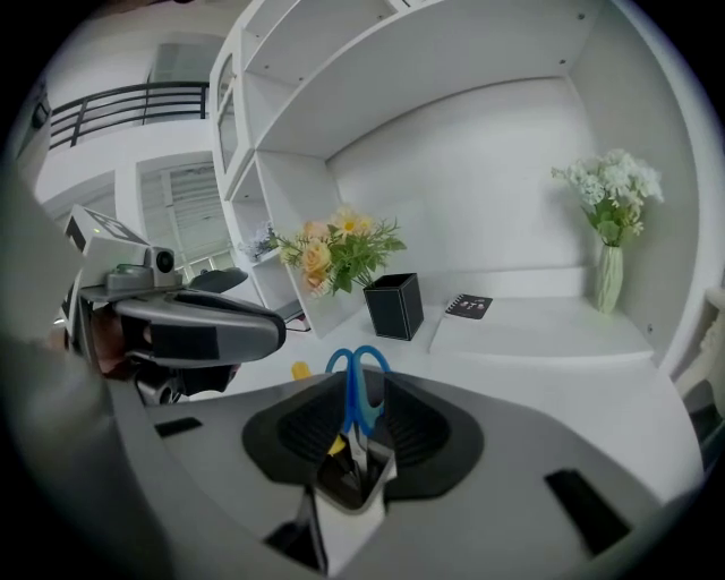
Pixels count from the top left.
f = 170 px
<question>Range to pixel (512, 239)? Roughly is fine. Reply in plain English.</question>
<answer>The estimated depth of pixel (512, 239) from the camera is 31 cm.</answer>
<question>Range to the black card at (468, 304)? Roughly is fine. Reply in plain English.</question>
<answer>The estimated depth of the black card at (468, 304) from the camera is 36 cm.</answer>
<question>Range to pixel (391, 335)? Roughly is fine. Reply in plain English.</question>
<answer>The estimated depth of pixel (391, 335) from the camera is 36 cm.</answer>
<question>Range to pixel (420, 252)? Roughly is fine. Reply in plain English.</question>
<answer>The estimated depth of pixel (420, 252) from the camera is 45 cm.</answer>
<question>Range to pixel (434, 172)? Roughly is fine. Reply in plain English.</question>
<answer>The estimated depth of pixel (434, 172) from the camera is 35 cm.</answer>
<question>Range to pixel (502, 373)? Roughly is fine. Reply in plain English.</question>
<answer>The estimated depth of pixel (502, 373) from the camera is 19 cm.</answer>
